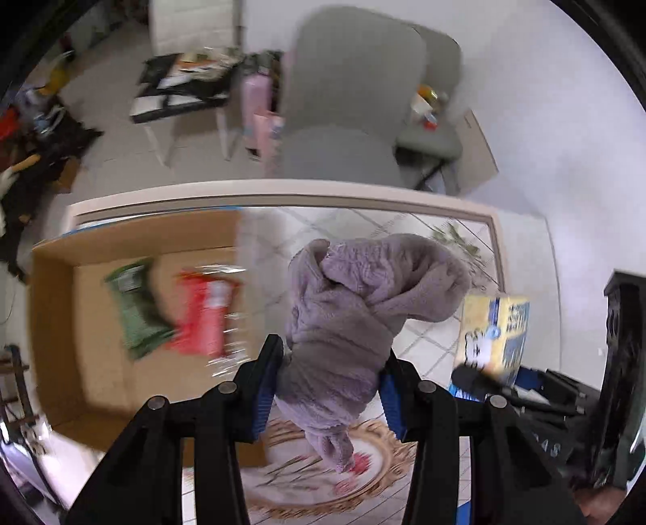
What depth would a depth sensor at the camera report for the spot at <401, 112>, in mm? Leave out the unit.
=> 631
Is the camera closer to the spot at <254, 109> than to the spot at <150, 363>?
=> No.
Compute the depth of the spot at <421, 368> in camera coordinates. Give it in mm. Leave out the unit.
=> 363
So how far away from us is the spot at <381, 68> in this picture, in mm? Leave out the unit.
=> 489
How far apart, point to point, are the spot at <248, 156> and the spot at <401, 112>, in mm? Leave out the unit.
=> 755
